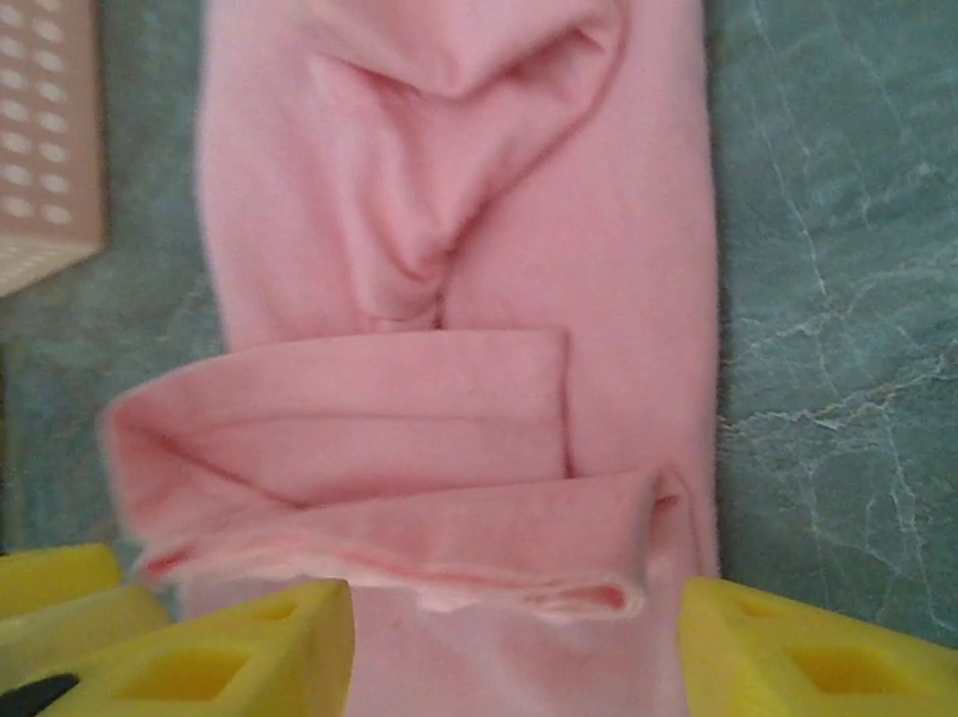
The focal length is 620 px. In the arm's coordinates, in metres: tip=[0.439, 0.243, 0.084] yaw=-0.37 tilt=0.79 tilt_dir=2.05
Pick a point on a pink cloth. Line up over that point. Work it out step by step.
Pink cloth: at (455, 415)
Where the gripper would land: (616, 561)
Offset right in the image ~ -0.051 m
Offset up in the image ~ 0.027 m
Image right, in the arm's axes = (cos(yaw), sin(yaw)) = (cos(-0.37), sin(-0.37)) = (0.932, -0.362)
Image up, in the arm's axes = (-sin(yaw), cos(yaw)) = (0.362, 0.932)
Move = offset right * image right + offset up * image up = -0.051 * (0.932, -0.362) + 0.027 * (0.362, 0.932) = (-0.038, 0.044) m
New position = tip + move = (0.439, 0.243) + (-0.038, 0.044) = (0.401, 0.287) m
Distance to move = sqrt((-0.038)**2 + 0.044**2) = 0.058 m
Lined up before moving (within 0.02 m)? 0.058 >= 0.02, so no
